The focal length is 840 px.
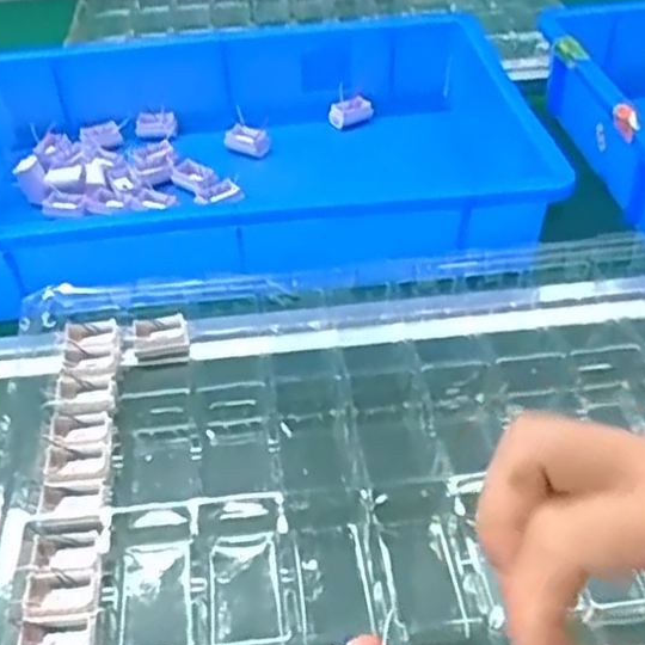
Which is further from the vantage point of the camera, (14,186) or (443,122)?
(443,122)

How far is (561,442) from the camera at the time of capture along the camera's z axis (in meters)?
0.23

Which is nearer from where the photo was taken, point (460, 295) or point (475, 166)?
point (460, 295)

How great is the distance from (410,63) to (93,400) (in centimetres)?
45.3

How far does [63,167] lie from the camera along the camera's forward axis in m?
0.67

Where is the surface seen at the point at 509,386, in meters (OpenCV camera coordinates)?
(0.106, 0.037, 0.479)

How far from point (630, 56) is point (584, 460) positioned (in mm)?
657

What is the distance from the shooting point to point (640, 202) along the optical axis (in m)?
0.60

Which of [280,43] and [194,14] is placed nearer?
[280,43]

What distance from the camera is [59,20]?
1.00 metres

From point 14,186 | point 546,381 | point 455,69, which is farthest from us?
point 455,69

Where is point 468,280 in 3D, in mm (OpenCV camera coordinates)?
(94, -27, 546)

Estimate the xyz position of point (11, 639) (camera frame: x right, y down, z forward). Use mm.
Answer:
(-137, 140, 355)

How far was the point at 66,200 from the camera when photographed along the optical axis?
662 millimetres

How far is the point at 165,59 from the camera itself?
0.74 metres

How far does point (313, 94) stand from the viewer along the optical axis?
76.9 cm

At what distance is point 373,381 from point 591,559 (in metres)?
0.28

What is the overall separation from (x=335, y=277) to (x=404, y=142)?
26.5 cm

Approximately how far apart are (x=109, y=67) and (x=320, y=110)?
191 mm

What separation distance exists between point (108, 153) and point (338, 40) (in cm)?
22.5

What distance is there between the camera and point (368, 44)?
0.75 metres

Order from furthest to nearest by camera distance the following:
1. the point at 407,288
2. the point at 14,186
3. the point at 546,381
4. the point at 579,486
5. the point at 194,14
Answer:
the point at 194,14, the point at 14,186, the point at 407,288, the point at 546,381, the point at 579,486

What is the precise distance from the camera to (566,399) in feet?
1.58
